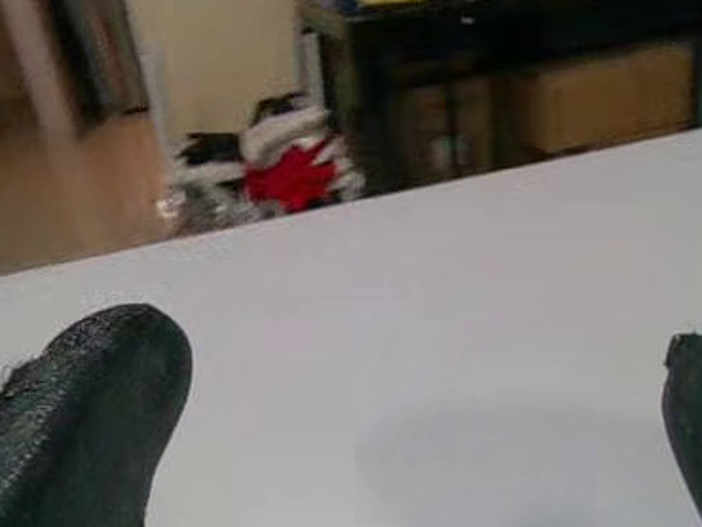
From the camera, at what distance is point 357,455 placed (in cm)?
35.3

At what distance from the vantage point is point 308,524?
0.320 meters

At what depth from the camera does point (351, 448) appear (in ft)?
1.178

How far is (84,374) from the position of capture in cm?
7.6

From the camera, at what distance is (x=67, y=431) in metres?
0.068

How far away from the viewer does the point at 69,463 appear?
2.63 inches

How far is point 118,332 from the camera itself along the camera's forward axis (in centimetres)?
8.8

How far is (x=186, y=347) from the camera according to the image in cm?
10.5

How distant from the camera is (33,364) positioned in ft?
0.265
